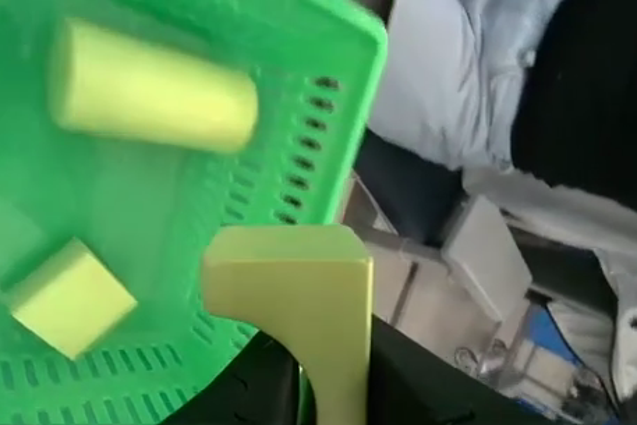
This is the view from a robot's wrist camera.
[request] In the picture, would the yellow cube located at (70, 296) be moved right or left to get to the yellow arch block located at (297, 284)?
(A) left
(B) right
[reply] B
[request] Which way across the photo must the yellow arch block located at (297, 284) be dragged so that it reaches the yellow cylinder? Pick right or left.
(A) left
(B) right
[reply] A
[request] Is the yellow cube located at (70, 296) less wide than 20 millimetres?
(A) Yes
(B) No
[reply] B
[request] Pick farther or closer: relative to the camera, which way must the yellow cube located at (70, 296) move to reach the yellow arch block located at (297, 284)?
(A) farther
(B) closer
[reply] B
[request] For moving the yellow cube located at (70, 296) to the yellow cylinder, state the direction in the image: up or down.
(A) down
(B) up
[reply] B
